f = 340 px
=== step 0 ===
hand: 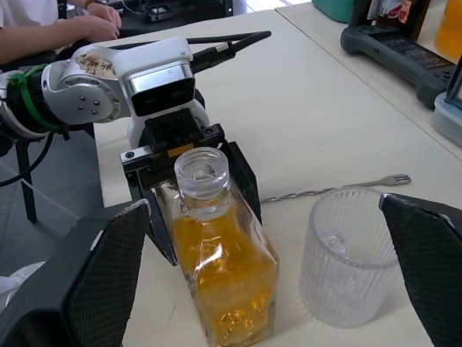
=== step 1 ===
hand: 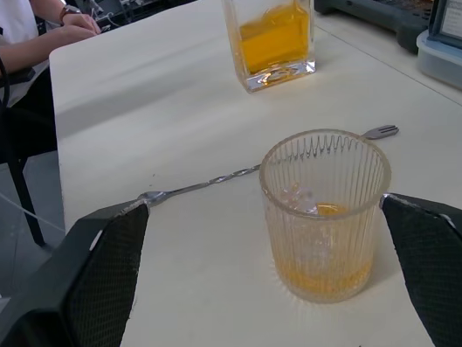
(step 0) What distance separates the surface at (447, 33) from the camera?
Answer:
The depth is 53.7 centimeters.
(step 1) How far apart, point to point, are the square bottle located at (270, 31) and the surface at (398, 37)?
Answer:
It's about 16.2 centimeters.
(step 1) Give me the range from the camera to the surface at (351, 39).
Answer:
Its depth is about 46.4 centimeters.
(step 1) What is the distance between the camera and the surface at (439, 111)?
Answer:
Looks like 33.6 centimeters.
